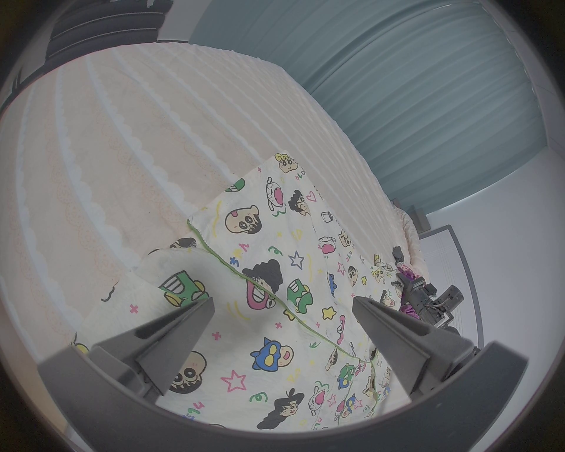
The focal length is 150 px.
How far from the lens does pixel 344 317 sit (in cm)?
23.7

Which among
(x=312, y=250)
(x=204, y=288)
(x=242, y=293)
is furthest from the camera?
(x=312, y=250)

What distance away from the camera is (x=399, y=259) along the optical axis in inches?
23.54

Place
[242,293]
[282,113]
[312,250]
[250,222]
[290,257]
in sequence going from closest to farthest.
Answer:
[242,293] < [250,222] < [290,257] < [312,250] < [282,113]

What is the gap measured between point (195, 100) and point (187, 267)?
28.3 cm

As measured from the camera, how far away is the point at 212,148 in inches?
7.60

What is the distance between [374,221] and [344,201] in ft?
0.807

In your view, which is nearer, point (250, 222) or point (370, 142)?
point (250, 222)

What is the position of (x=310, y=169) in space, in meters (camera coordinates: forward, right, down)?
(0.356, 0.071, -0.137)

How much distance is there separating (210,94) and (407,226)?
1.439 metres

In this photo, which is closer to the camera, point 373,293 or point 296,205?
point 296,205

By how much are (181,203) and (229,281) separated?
95mm

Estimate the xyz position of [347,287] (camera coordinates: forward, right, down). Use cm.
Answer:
(27.2, 12.7, 12.1)

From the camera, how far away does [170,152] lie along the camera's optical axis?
0.493 feet

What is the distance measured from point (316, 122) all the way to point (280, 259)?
2.136 feet

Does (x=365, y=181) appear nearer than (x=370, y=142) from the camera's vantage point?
Yes

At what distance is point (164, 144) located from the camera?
0.147 m

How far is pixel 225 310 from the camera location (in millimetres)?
126

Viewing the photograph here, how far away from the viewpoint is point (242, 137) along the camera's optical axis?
0.796 feet

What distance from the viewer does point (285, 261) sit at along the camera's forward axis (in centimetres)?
20.2

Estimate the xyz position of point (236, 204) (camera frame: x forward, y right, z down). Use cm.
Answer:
(18.5, -5.7, -2.6)

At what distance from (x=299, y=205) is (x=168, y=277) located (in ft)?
0.719

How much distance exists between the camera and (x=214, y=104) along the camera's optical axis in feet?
0.756
